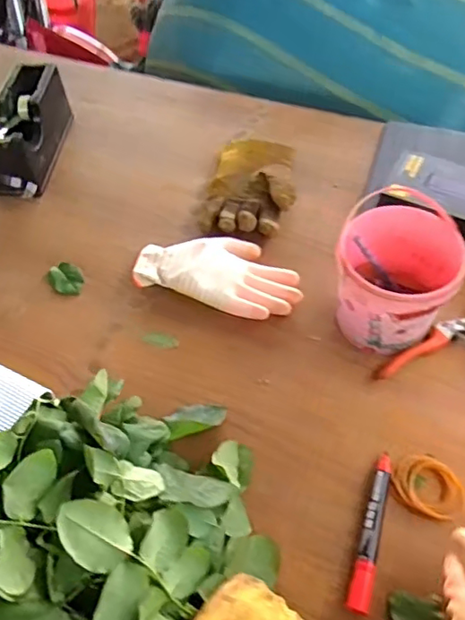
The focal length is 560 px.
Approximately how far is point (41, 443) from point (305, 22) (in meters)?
0.983

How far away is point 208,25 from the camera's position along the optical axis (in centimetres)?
112.8

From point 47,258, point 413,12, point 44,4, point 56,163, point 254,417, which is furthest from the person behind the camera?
point 44,4

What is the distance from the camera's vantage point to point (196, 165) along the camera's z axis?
0.969 metres

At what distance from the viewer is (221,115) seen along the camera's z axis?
0.968m

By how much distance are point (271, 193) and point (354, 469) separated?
0.393 meters

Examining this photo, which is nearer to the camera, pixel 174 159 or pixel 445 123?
pixel 174 159

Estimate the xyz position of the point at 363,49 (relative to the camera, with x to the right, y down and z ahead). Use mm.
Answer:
(253, -506, 1102)

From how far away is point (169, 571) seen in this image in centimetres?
43.9

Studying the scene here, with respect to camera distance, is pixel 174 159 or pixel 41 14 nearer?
pixel 174 159

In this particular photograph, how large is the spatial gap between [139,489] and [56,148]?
61.1 cm

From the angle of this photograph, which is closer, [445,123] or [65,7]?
[445,123]

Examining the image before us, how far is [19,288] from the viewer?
0.756 metres

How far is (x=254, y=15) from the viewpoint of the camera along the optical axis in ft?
3.672

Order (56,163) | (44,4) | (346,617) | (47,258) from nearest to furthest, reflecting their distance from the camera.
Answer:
(346,617), (47,258), (56,163), (44,4)

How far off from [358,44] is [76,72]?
1.800 ft

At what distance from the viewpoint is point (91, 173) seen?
888 mm

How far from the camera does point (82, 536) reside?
16.18 inches

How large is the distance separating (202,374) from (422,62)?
2.567 feet

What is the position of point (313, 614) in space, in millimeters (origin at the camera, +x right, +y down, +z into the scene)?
(72, 272, 510)

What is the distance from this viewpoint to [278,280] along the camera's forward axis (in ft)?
2.358

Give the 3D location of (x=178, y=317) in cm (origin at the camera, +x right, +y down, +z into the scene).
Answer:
(-6.9, 1.0, 71.3)

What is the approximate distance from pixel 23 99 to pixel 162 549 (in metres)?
0.716
